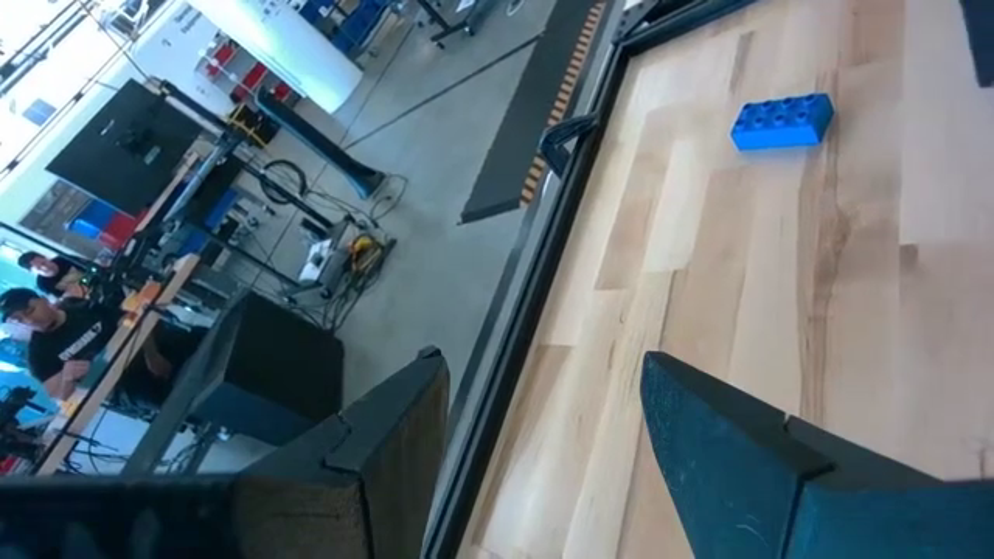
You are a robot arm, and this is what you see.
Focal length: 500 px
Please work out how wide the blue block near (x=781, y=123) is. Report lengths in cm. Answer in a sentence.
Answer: It's about 4cm across.
